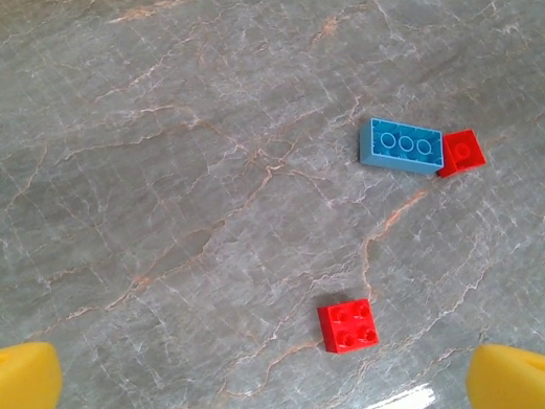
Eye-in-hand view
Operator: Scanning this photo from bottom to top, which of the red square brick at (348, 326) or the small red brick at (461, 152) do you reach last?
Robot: The small red brick.
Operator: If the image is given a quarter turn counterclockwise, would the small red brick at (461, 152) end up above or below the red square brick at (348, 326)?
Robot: Above.
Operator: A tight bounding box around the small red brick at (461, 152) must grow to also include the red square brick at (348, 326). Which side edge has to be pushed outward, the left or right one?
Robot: Left.
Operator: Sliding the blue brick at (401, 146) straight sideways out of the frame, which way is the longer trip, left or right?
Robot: Left.
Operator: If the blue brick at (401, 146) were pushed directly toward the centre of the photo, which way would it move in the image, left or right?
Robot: Left.
